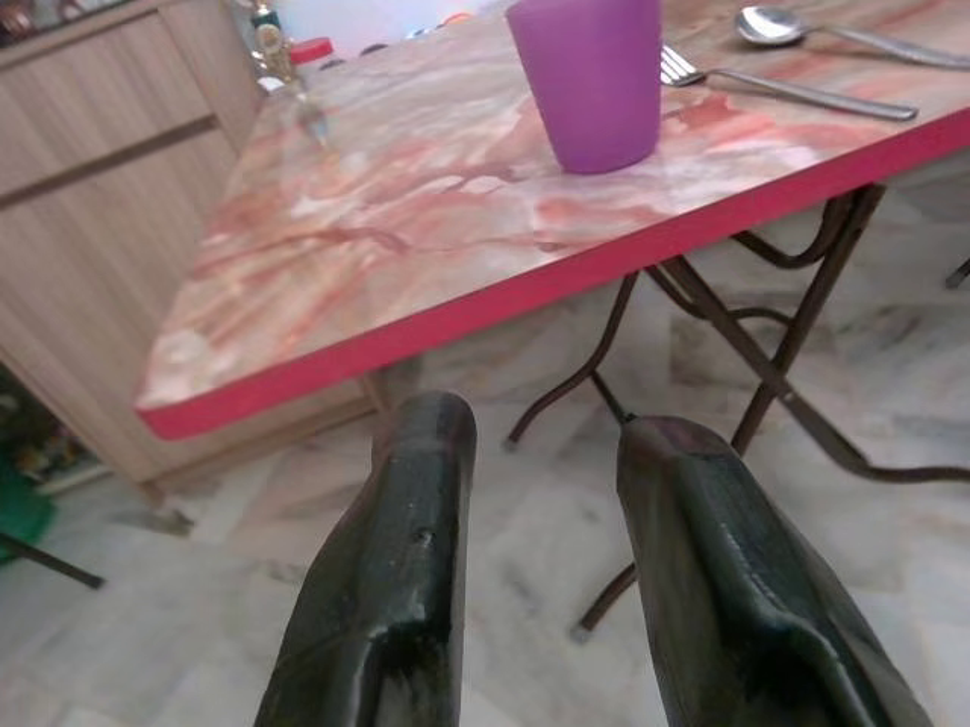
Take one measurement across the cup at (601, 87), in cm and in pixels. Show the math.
True size ≈ 6.3 cm
Edge pixels: (531, 87), (660, 87)
Size in pixels = 660 − 531 = 129 px
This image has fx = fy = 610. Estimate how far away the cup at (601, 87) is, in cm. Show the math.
Depth = focal length × true size / size in pixels = 610 × 6.3 / 129 = 29.8 cm
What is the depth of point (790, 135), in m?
0.287
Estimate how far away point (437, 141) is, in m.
0.449
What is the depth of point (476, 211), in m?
0.326
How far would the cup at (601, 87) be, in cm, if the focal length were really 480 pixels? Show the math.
Depth = focal length × true size / size in pixels = 480 × 6.3 / 129 = 23.4 cm
